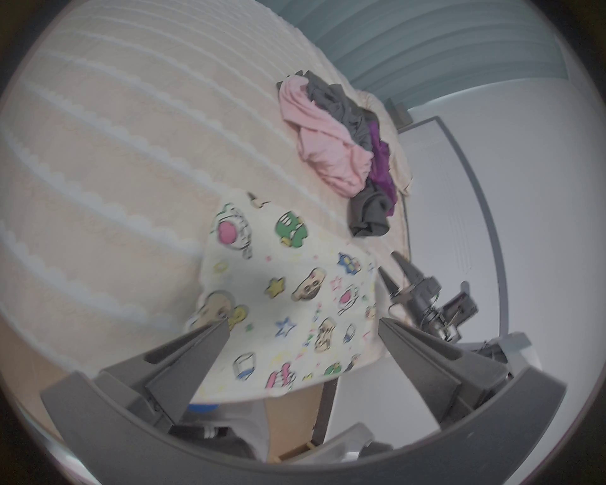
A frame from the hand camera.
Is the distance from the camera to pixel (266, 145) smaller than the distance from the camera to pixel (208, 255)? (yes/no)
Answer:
No
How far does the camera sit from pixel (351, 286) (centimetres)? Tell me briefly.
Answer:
26.8 cm.
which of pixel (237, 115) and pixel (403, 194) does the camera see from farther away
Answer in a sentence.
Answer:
Pixel (403, 194) is the more distant one.
